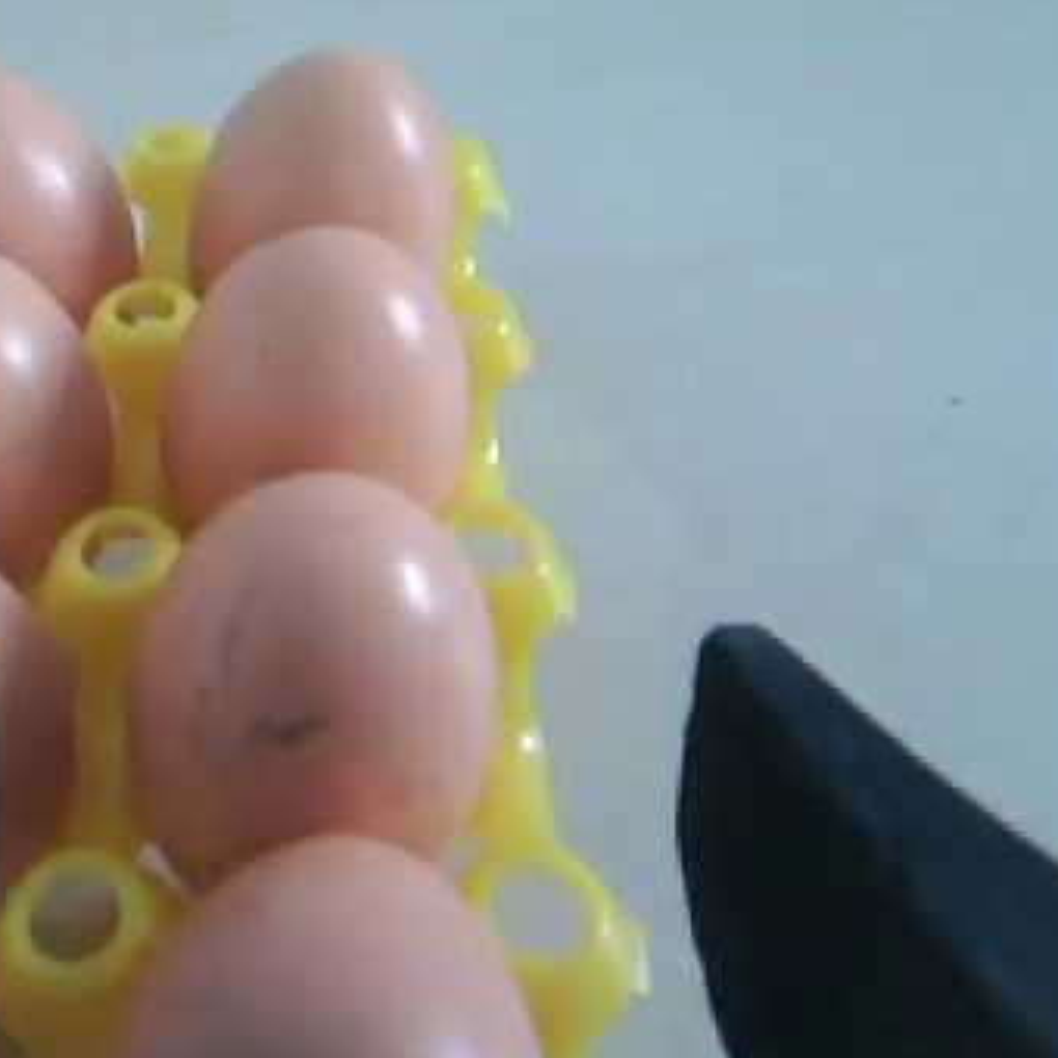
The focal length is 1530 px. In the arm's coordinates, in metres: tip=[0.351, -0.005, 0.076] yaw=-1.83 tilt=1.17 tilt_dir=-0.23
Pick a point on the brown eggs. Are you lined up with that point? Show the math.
Brown eggs: at (309, 673)
Where the gripper would land if it went straight down: (356, 887)
Offset right in the picture ≈ -0.005 m
Offset up in the picture ≈ 0.028 m
Picture right, in the arm's axes = (cos(yaw), sin(yaw)) = (cos(-1.83), sin(-1.83)) = (-0.256, -0.967)
Picture up, in the arm's axes = (-sin(yaw), cos(yaw)) = (0.967, -0.256)
Move = offset right * picture right + offset up * picture up = -0.005 * (-0.256, -0.967) + 0.028 * (0.967, -0.256) = (0.028, -0.002) m
Target = tip + move = (0.351, -0.005) + (0.028, -0.002) = (0.379, -0.007) m
Length of the move = sqrt(0.028^2 + (-0.002)^2) = 0.028 m
Lined up (within 0.02 m)? 0.028 >= 0.02, so no
